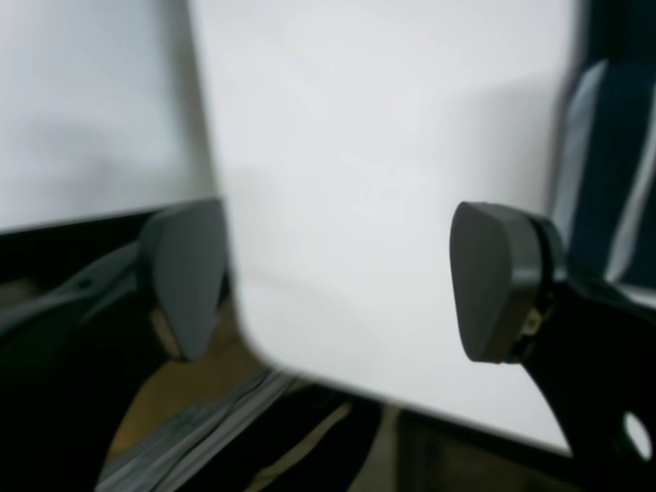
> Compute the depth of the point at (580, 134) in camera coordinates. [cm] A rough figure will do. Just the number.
19
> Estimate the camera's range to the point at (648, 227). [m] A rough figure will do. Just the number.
0.18
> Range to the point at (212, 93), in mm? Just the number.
339
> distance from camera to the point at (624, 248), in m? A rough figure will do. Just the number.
0.18
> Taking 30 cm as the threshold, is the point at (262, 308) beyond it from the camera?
yes
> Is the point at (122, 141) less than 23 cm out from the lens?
no
